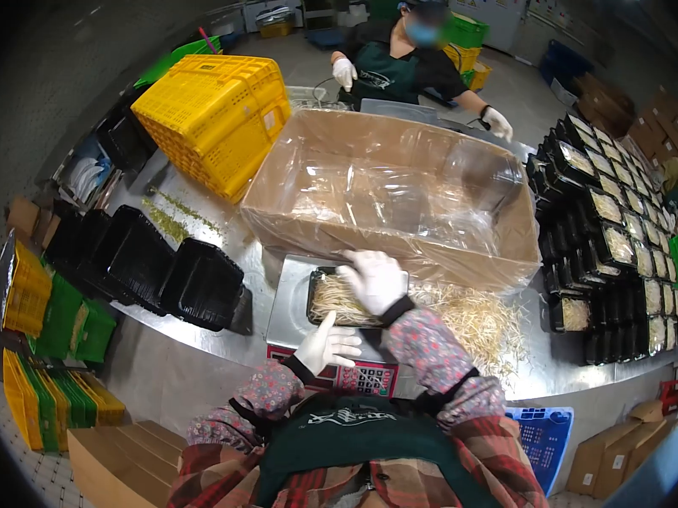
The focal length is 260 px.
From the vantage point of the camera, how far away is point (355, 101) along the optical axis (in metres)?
1.035

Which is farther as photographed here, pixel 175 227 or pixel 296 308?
pixel 175 227

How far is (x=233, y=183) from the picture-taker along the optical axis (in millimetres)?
722

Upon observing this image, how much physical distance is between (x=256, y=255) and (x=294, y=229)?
0.237 m

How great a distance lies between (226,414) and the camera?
0.333 m

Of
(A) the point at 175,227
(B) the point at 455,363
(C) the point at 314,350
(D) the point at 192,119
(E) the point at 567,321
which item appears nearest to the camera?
(B) the point at 455,363

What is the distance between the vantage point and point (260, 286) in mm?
702

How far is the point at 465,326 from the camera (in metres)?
0.583

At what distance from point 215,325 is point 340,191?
0.538 metres

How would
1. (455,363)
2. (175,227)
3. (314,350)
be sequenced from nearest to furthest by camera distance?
(455,363) < (314,350) < (175,227)

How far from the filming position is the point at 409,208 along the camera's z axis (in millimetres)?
753

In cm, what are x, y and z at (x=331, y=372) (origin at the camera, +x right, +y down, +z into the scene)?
(-1.8, 26.6, 54.5)

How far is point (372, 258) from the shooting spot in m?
0.460

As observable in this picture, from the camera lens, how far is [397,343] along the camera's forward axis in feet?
1.311

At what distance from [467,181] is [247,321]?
0.836 m

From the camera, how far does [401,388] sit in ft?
1.910

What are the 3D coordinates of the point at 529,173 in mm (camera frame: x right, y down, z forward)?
(714, -304, 752)

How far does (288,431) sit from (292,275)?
363 millimetres

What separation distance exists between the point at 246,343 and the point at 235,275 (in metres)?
0.186

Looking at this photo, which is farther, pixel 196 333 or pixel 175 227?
pixel 175 227

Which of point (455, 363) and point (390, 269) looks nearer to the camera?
point (455, 363)

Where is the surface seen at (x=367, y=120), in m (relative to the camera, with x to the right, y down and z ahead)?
(0.083, -0.410, 0.721)

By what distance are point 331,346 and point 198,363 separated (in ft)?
4.339
